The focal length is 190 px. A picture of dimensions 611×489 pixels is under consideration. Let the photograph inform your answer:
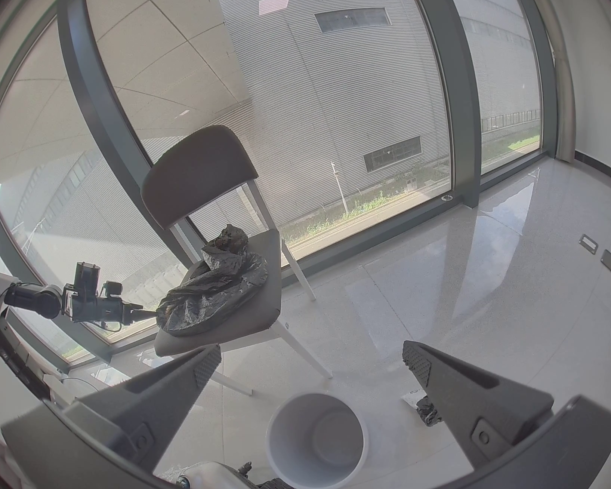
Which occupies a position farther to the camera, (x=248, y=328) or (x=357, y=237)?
(x=357, y=237)

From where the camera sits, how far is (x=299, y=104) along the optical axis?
67.0 centimetres

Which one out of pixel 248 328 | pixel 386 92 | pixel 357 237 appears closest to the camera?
pixel 248 328

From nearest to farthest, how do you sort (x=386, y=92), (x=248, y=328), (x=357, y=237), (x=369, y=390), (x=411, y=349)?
(x=411, y=349) → (x=248, y=328) → (x=369, y=390) → (x=386, y=92) → (x=357, y=237)

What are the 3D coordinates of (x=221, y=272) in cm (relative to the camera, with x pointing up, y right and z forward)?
(-6.5, -20.1, 43.3)

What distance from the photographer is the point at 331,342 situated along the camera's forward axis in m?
0.677

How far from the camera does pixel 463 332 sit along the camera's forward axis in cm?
49.6

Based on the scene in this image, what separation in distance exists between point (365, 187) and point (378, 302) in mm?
547

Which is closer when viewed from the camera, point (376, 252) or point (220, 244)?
point (220, 244)

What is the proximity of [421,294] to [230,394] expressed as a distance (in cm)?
87.5

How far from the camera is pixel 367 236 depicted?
3.214 ft

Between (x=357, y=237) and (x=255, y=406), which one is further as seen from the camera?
(x=357, y=237)

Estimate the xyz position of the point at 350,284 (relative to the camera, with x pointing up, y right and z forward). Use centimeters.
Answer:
(-18.5, 20.7, 86.5)

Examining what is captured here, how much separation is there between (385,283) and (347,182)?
0.497 metres

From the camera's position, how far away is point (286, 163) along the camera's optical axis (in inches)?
30.74

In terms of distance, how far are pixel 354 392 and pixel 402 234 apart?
2.648 feet

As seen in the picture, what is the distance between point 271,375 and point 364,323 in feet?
1.352

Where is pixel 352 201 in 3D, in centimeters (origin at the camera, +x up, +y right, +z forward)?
(21.7, 23.6, 93.8)

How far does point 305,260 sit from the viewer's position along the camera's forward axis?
3.343 ft

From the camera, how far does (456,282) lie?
2.113 ft

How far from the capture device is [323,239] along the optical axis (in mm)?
995

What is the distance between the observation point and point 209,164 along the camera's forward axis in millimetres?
516

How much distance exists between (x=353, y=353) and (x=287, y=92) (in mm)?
1008
